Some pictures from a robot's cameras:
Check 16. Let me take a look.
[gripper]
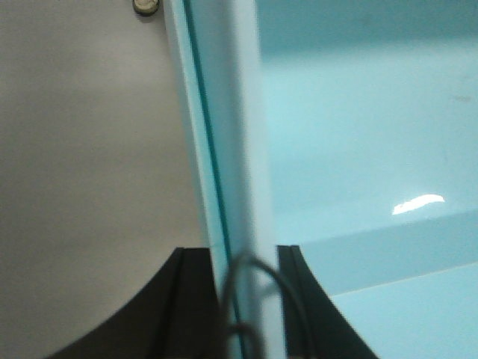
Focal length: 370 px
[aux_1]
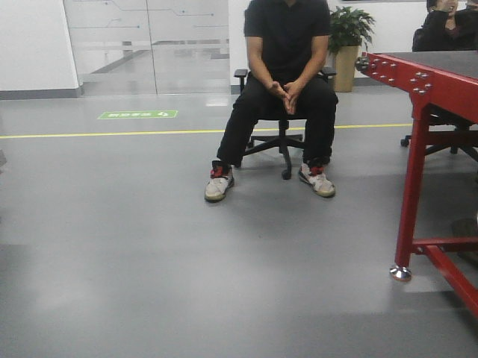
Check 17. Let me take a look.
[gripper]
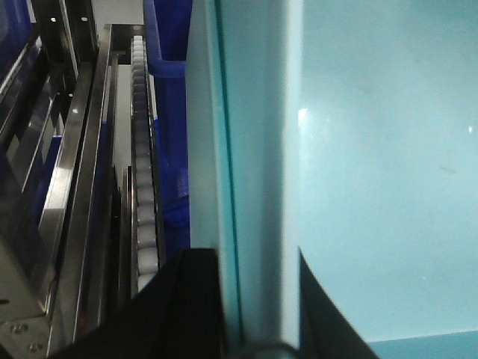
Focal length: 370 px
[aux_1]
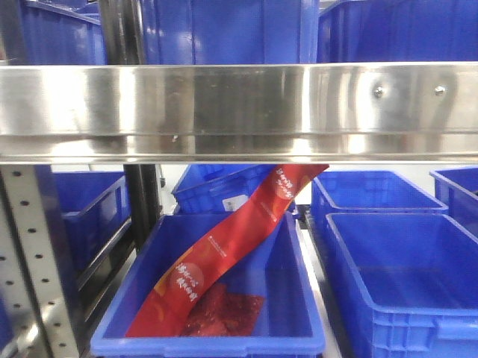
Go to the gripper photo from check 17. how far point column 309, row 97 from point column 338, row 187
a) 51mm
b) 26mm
a
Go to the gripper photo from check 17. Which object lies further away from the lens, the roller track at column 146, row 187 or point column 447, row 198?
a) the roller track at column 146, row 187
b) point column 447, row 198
a
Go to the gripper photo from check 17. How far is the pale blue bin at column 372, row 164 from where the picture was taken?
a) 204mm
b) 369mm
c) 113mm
a
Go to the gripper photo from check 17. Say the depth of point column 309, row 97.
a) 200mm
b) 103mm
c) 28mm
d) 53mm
a
